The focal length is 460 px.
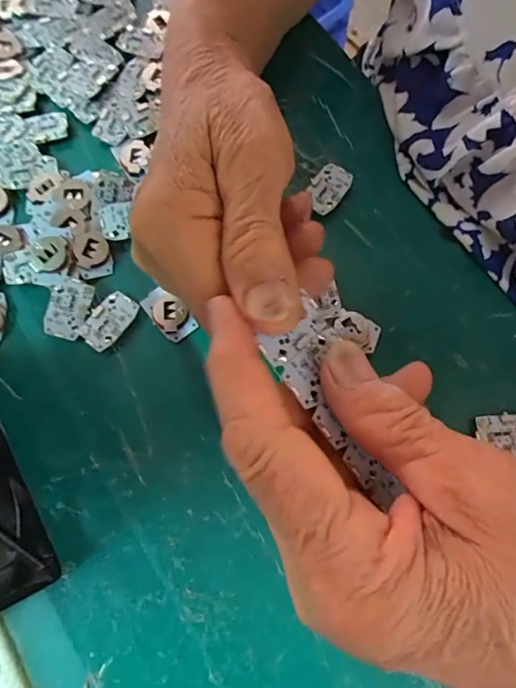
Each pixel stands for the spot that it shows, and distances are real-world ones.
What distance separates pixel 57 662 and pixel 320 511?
15.8cm

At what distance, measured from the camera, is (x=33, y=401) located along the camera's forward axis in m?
0.220

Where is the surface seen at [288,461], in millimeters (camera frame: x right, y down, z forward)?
(8, 30, 118)

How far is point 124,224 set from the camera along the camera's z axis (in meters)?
0.235

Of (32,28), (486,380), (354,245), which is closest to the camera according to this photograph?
(486,380)

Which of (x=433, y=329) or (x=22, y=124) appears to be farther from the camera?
(x=22, y=124)

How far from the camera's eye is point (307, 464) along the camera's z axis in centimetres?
12.0

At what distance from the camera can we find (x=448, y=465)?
125mm

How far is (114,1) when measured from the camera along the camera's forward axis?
0.275 m

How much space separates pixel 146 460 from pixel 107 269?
100 mm

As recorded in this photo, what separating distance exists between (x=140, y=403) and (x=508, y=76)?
0.716 feet

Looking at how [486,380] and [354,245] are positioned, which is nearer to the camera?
[486,380]

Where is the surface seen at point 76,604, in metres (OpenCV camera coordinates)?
(-0.079, 0.114, 0.199)

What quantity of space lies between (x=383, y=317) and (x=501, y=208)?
7.4cm

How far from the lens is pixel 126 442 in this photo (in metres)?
0.215

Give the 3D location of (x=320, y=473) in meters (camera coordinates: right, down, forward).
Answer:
(0.016, 0.034, 0.119)

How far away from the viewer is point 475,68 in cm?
20.3

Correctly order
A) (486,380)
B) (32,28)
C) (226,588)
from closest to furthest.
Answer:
(226,588) < (486,380) < (32,28)

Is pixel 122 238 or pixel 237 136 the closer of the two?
pixel 237 136

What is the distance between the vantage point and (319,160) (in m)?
0.253

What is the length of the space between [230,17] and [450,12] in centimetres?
9.6

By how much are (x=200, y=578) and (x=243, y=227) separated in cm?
15.1

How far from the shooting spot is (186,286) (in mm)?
152
